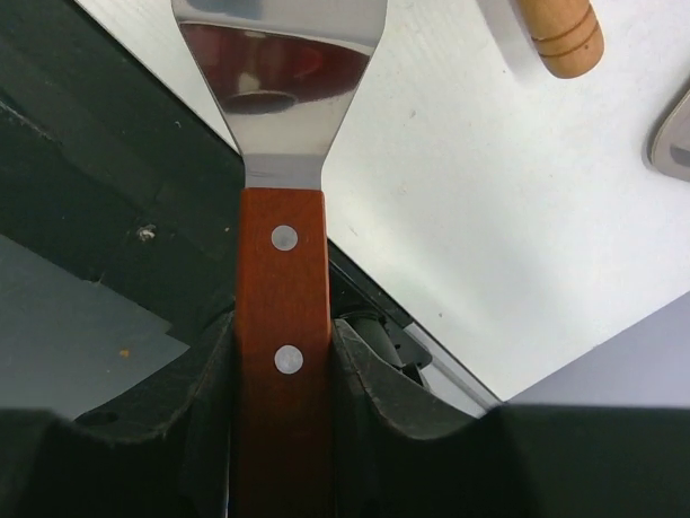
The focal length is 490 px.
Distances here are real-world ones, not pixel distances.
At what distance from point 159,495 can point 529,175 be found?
1.181 feet

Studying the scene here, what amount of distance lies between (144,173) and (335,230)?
0.439 ft

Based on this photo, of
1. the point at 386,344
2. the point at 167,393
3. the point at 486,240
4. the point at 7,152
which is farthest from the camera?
the point at 486,240

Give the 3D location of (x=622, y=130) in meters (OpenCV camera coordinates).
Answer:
(0.194, -0.090, 0.366)

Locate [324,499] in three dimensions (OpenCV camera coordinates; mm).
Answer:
(-5, 51, 104)

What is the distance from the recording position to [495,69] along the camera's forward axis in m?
0.305

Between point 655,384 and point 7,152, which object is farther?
point 655,384

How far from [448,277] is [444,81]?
0.538 feet

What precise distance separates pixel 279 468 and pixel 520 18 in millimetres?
283

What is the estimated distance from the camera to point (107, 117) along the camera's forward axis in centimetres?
25.2

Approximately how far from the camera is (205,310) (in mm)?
354

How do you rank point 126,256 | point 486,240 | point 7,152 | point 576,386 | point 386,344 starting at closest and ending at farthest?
point 7,152 → point 126,256 → point 386,344 → point 486,240 → point 576,386

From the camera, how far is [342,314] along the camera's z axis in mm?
377

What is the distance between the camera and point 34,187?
26.0 cm

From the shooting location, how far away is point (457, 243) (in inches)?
15.31

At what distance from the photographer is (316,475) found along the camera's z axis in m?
0.105

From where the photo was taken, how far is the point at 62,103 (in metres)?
0.239

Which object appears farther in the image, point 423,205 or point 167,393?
point 423,205

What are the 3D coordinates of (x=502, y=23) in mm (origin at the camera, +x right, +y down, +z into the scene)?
(88, -134, 288)

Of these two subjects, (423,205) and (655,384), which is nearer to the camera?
(423,205)

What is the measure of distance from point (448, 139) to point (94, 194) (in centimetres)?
22.4

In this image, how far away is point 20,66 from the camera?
0.732ft

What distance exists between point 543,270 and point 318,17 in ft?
1.193
